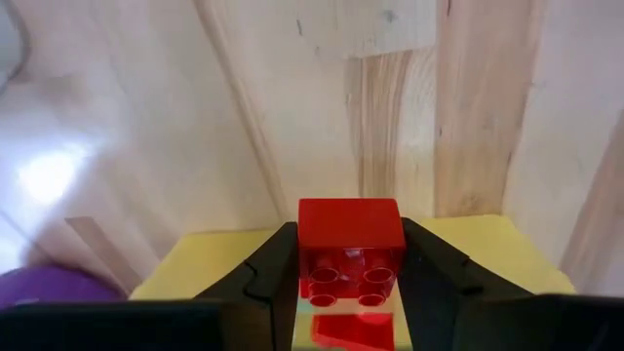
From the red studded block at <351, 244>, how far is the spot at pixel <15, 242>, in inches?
12.2 inches
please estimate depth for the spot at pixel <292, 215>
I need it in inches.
8.3 inches
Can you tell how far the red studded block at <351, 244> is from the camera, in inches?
3.4 inches
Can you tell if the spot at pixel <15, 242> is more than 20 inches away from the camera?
no
